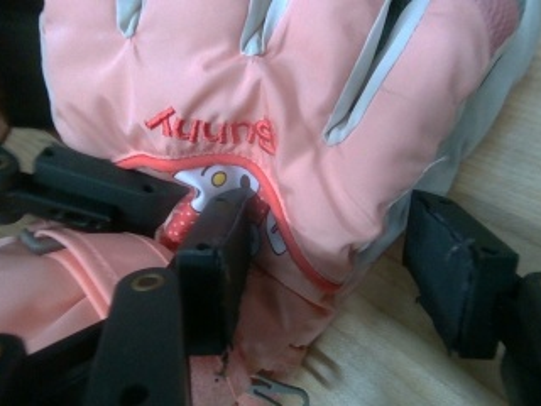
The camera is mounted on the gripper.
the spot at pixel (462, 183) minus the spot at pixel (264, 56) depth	25 mm.
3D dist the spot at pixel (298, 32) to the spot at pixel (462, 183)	69 mm.
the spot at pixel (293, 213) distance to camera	89 mm.
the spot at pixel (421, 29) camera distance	72 mm.
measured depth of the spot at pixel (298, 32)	82 mm.
